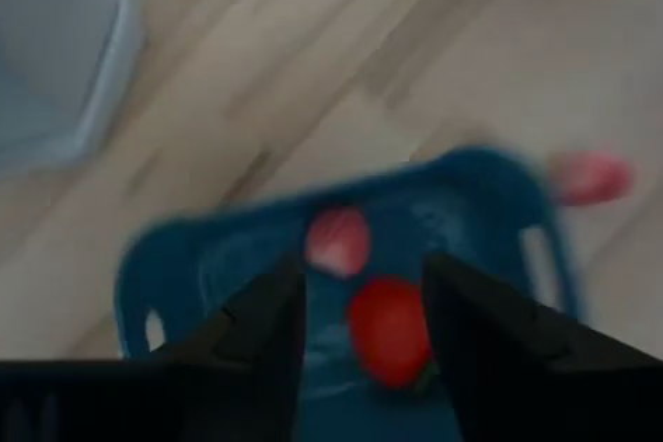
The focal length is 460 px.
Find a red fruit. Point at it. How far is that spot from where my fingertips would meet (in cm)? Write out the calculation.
Where the fingertips would meet: at (364, 273), depth ≈ 11.0 cm
Red fruit: at (386, 316), depth ≈ 18.3 cm
Ahead = object depth − fingertip depth = 18.3 − 11.0 = 7.3 cm
Right of the fingertips ≈ 1.5 cm
Down from the fingertips ≈ 3.0 cm
Distance = √(ahead² + right² + down²) = √(7.3² + 1.5² + 3.0²) = 8.0 cm
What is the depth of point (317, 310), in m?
0.207
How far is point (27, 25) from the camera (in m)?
0.142
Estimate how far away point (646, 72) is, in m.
0.207
